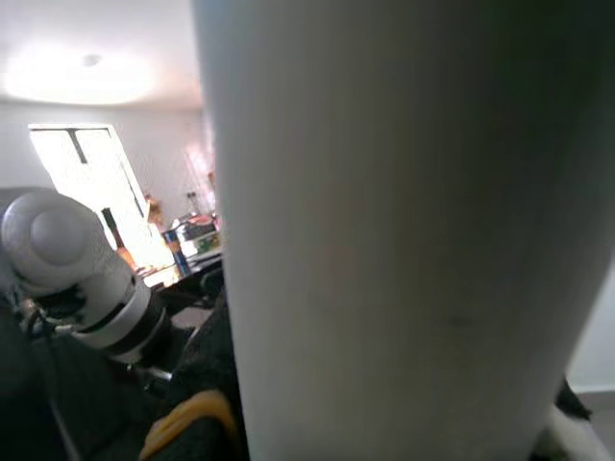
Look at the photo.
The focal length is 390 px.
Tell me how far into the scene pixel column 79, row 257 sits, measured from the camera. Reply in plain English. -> Roughly 10.5 in.
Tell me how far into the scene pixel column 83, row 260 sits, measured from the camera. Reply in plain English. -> Roughly 10.6 in.
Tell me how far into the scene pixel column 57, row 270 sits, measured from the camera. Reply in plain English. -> Roughly 10.1 in.
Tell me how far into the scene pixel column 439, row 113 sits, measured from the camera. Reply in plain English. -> Roughly 1.7 in.
